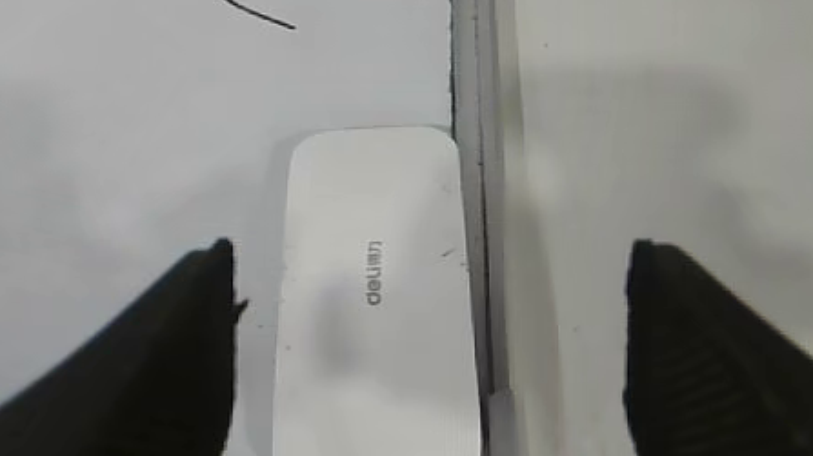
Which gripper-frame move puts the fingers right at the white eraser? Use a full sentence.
I can touch the white eraser with my fingertips by moving 14mm left, 100mm down and 129mm forward.

